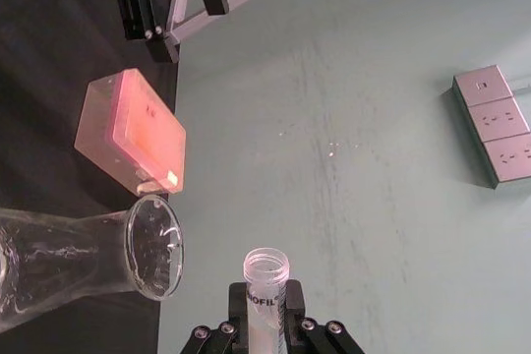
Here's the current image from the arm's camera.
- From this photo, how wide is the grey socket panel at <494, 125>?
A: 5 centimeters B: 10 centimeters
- B
